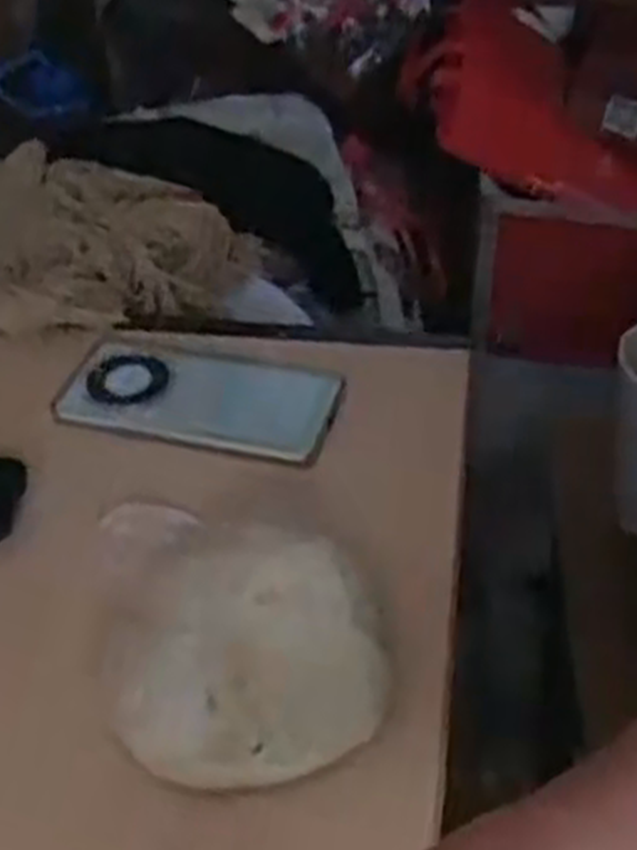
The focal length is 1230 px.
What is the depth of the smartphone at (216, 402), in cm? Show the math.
Edge pixels: (72, 374), (332, 421)
Real span across the line of sight ≈ 15.7 cm
Span in the image = sqrt((332 - 72)^2 + (421 - 374)^2) = 264 px
Depth = focal length * real span / span in the image = 1230 * 15.7 / 264 = 73.1 cm
